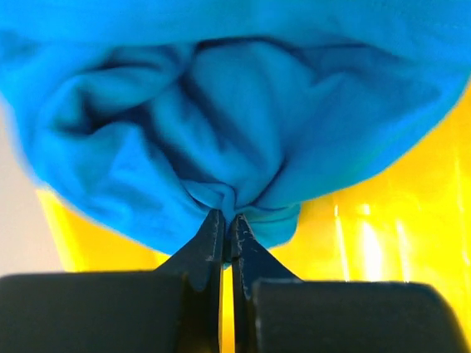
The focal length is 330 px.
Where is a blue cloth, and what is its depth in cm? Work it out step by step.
Pixel: (172, 97)
Endpoints: (12, 114), (445, 114)
Size in the image = 445 − 12 = 433 px
True size ≈ 16.6 cm
Depth = focal length × true size ÷ size in the image = 330 × 16.6 ÷ 433 = 12.7 cm
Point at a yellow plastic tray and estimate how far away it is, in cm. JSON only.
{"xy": [419, 222], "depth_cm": 15.1}
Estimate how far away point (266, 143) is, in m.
0.129
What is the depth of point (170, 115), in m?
0.133
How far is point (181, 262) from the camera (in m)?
0.087
